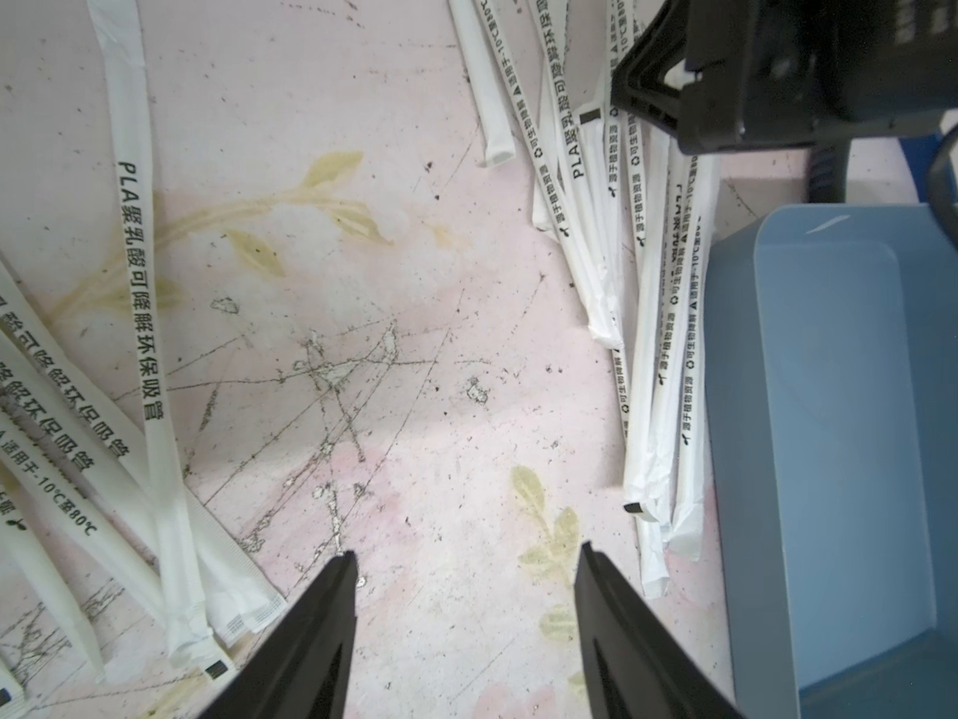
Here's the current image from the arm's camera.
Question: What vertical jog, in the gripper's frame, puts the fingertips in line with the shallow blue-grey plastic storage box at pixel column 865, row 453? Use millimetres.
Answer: 77mm down

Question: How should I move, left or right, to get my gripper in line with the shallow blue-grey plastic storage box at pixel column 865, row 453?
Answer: right

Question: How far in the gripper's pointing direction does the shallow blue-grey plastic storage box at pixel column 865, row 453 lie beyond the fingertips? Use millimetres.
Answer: 133mm

